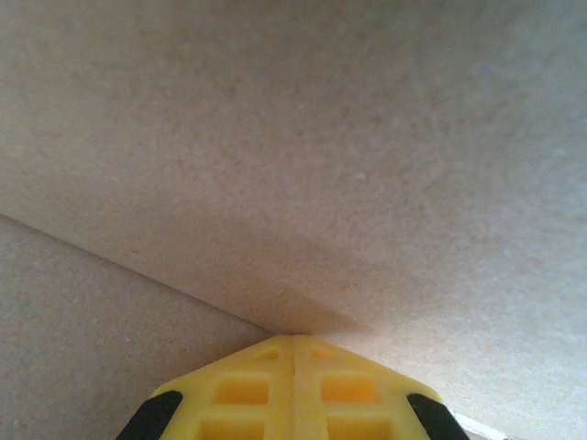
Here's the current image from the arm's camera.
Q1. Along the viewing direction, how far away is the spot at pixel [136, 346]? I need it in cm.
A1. Depth: 8.2 centimeters.

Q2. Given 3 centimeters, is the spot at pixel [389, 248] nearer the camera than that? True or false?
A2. false

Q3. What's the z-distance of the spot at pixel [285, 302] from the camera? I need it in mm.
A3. Roughly 77 millimeters from the viewpoint.

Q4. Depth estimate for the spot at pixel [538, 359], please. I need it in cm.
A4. Maybe 6.4 centimeters.

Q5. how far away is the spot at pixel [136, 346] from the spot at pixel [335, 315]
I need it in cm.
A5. It comes to 4.6 centimeters.

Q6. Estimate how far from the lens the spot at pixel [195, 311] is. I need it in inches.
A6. Around 3.6 inches.

